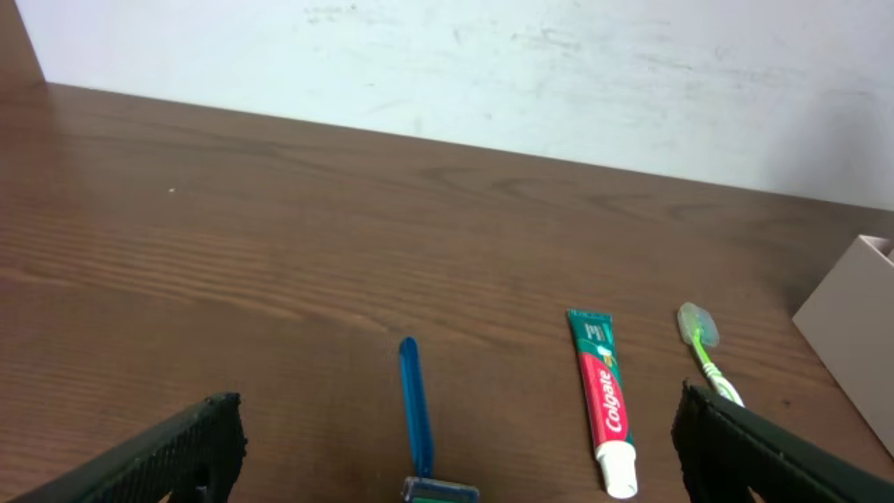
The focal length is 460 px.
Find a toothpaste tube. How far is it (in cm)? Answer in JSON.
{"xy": [591, 323], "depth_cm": 34.0}
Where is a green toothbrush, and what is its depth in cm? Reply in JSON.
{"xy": [700, 333], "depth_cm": 34.7}
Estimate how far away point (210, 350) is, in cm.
28.8
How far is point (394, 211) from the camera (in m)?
0.448
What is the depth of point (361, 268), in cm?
37.1
